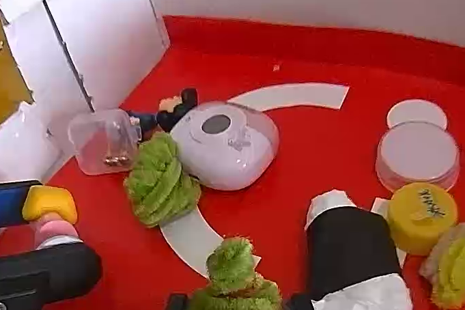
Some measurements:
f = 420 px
### The green plush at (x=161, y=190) stays put; if you carried the yellow cap at (x=43, y=199) there, would you move it right or left across the image?
Right.

### width of the green plush more than 1.1 cm? Write 1 for yes and 0 for no.
1

